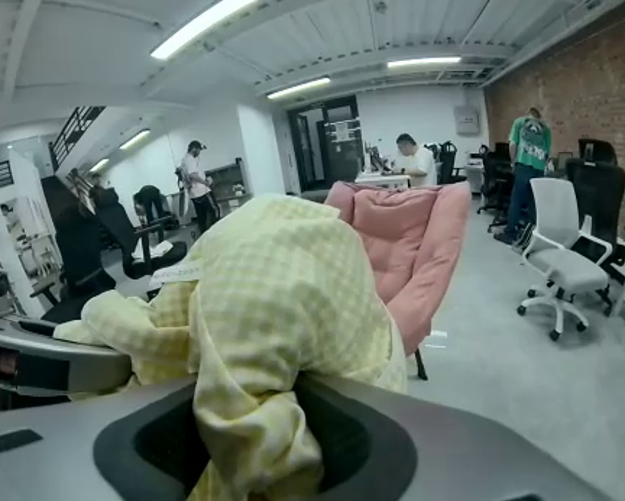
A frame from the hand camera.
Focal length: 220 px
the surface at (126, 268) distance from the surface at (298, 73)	14.0 ft
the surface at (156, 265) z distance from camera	4.9 ft
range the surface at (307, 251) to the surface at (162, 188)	17.2 ft
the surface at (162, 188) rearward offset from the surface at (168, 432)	13.0 ft
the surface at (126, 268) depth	4.6 ft
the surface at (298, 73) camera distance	11.5 ft
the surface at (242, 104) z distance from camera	11.5 ft
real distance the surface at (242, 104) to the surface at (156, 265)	11.4 ft
